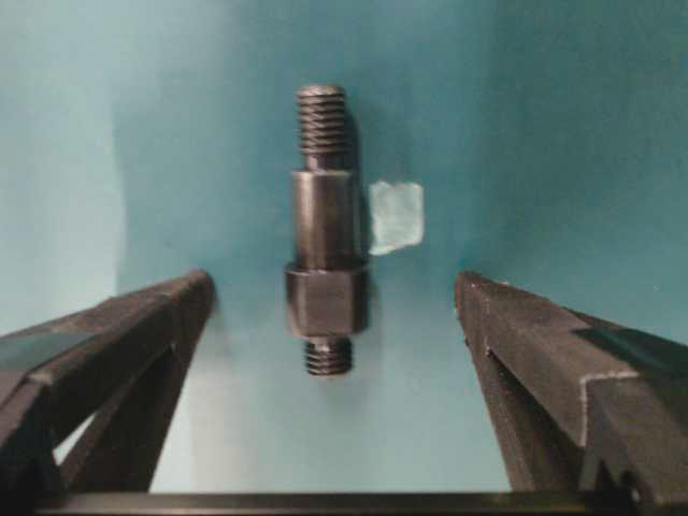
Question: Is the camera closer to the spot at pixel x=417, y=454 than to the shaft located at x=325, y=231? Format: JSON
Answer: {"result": false}

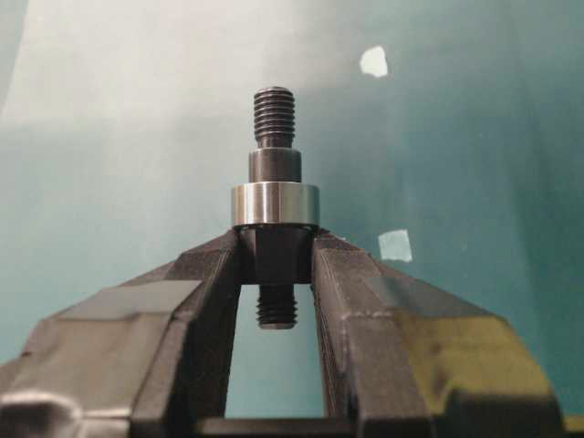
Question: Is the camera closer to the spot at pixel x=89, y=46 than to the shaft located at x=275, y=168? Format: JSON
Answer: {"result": false}

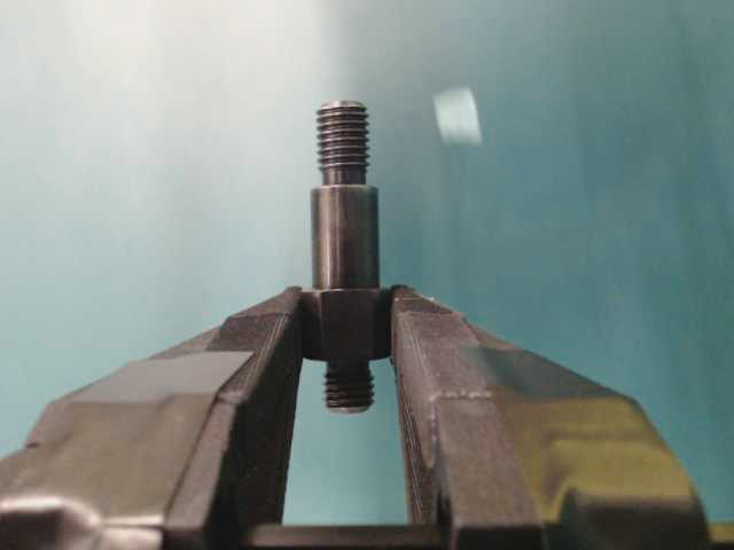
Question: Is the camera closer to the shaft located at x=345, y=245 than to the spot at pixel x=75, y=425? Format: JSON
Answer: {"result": false}

